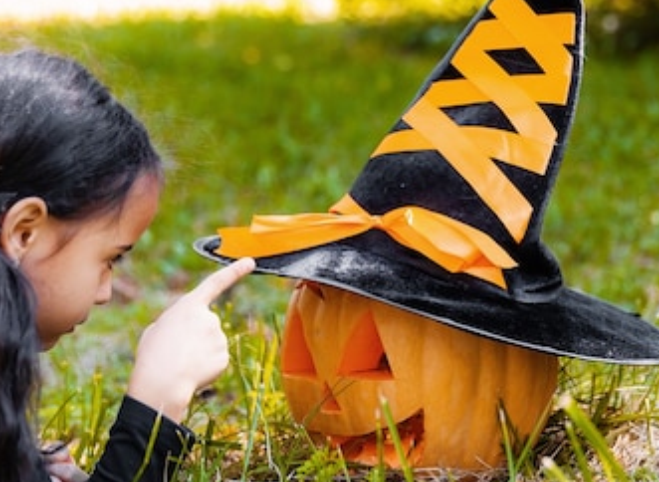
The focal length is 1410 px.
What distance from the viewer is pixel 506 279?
7.17 feet

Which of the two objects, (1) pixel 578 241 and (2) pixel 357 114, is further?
(2) pixel 357 114

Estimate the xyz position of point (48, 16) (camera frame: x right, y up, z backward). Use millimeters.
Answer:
(-1956, 1561, -9813)

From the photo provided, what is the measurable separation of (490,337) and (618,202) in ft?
8.90

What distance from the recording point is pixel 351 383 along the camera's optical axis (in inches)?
88.5

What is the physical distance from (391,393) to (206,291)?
1.12 feet

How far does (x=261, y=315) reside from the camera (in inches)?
136

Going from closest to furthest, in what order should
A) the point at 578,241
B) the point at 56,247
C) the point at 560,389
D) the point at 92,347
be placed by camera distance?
1. the point at 56,247
2. the point at 560,389
3. the point at 92,347
4. the point at 578,241

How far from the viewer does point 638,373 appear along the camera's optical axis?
2.72m

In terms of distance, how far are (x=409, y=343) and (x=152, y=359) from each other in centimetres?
41

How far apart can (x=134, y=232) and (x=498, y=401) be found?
0.65m

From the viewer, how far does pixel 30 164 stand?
6.32 feet

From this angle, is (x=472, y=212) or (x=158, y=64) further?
(x=158, y=64)

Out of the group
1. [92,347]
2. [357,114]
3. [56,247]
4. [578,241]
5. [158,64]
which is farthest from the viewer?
[158,64]

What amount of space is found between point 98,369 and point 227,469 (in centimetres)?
59

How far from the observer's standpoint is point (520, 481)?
2.29 metres

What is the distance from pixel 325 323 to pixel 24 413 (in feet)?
1.85

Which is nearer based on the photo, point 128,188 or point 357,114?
point 128,188

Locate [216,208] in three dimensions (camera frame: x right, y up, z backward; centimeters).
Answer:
(-38, 11, -466)

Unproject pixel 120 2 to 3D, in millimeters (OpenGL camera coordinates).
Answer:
(-1610, 1833, -10864)

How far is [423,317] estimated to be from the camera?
2199mm

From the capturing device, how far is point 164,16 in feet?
31.9

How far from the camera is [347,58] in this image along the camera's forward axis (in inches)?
303
